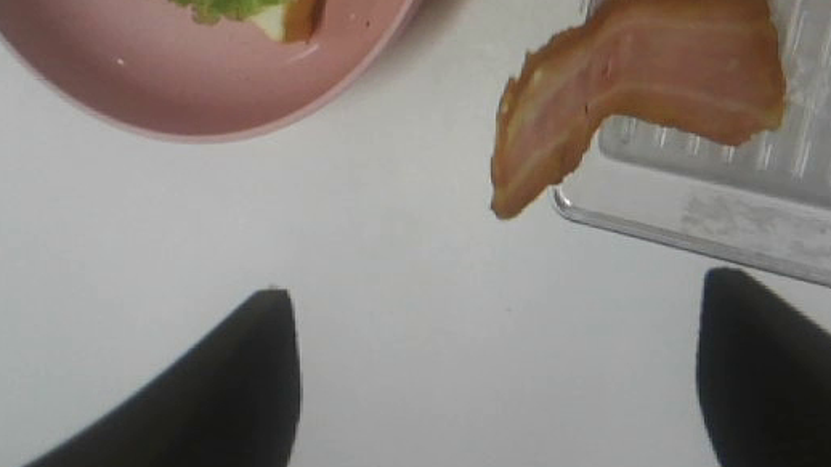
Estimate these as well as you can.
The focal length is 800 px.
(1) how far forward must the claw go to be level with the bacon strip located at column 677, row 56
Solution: Around 0.141 m forward.
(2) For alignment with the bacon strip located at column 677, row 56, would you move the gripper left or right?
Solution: That's right.
